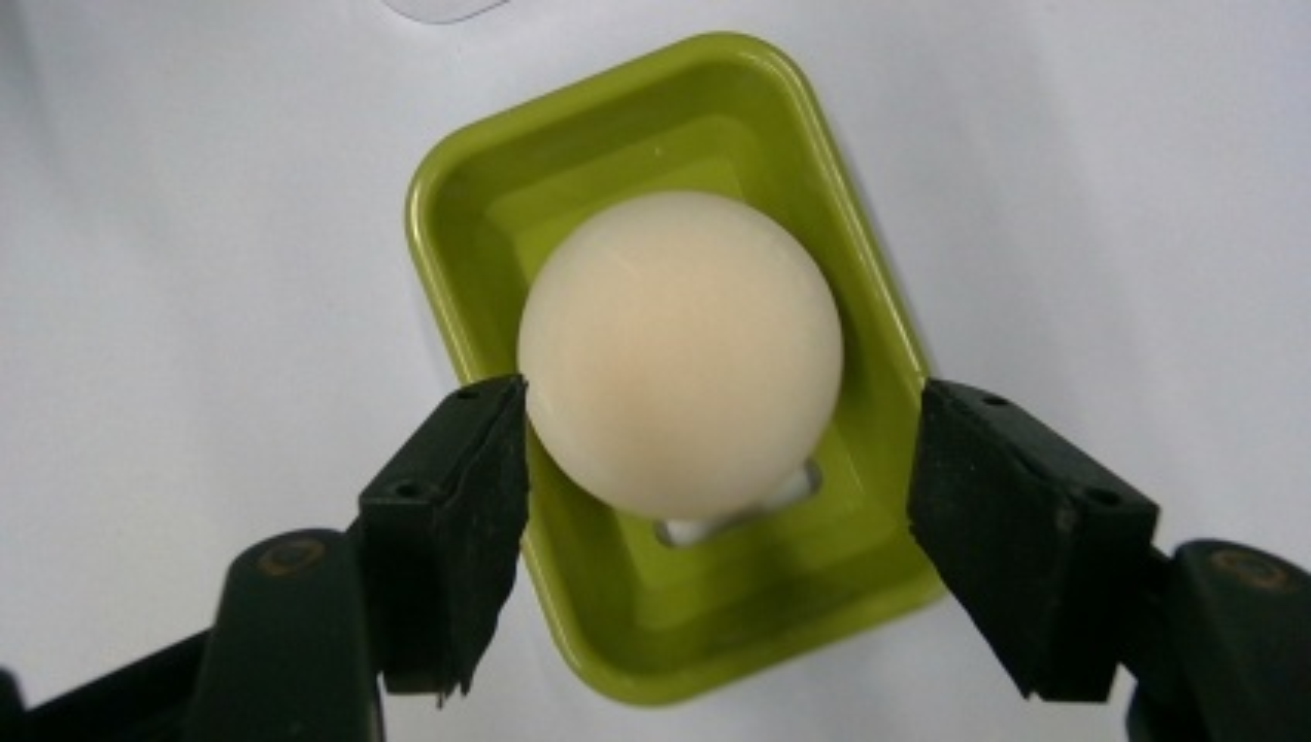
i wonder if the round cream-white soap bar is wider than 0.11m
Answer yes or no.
No.
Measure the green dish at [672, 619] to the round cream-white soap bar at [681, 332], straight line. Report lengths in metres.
0.070
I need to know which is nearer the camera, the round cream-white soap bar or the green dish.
round cream-white soap bar
